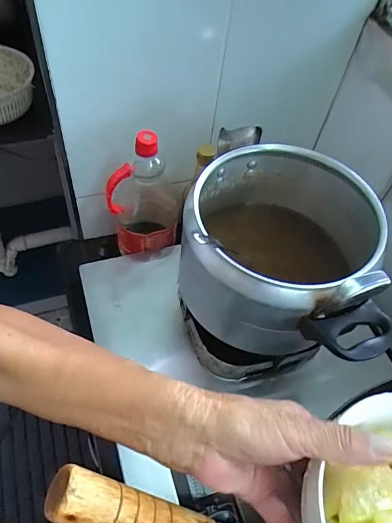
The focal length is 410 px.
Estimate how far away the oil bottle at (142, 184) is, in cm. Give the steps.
Edge pixels: (138, 132), (171, 245)
Physical size: about 20.3 cm
Size in pixels = sqrt((171 - 138)^2 + (245 - 132)^2) = 118 px
Distance = focal length * physical size / size in pixels = 410 * 20.3 / 118 = 70.5 cm
